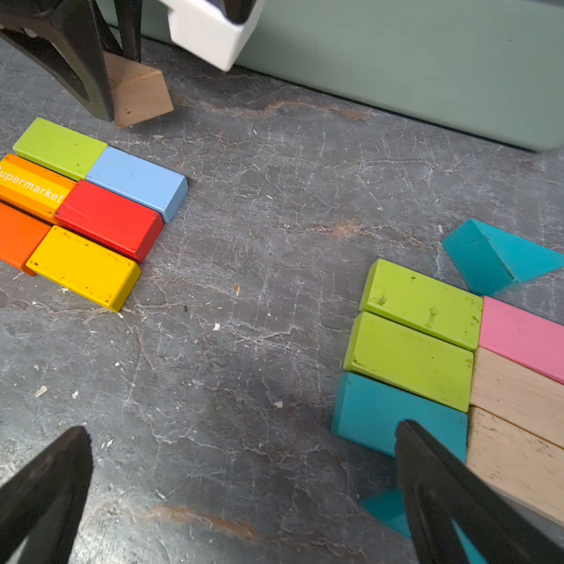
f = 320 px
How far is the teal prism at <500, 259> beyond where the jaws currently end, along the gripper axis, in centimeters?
9.6 centimeters
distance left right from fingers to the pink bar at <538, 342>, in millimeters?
right: 159 millimeters
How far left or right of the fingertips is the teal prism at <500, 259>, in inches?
right: 5.5 inches
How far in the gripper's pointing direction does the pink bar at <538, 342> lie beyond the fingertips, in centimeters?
7.5 centimeters
